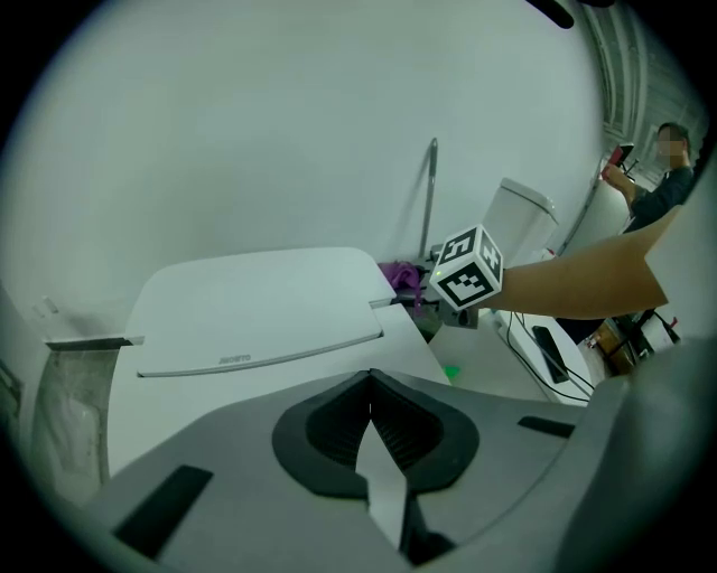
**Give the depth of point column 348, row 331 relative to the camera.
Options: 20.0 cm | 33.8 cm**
20.0 cm

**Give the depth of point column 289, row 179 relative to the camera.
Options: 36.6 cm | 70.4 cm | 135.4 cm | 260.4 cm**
36.6 cm

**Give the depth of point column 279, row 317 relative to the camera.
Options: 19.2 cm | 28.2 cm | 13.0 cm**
19.2 cm

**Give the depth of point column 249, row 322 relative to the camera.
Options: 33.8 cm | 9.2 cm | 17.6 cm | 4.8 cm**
17.6 cm

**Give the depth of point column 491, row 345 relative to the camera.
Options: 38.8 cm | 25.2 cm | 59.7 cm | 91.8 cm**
38.8 cm

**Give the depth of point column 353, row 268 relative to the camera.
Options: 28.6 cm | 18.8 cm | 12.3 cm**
28.6 cm

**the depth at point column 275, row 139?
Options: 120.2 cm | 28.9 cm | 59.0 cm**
28.9 cm

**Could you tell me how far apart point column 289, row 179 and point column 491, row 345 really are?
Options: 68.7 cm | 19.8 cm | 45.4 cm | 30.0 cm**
68.7 cm

